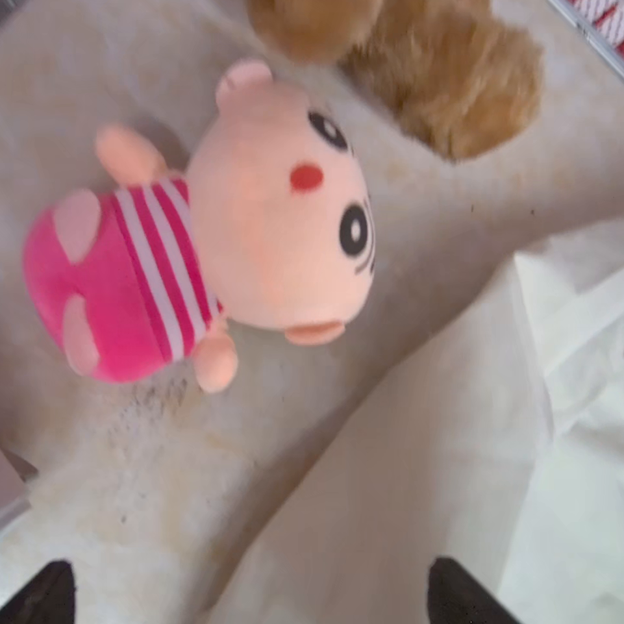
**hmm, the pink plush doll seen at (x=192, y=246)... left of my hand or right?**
left

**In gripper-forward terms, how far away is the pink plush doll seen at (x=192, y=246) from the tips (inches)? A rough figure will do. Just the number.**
5

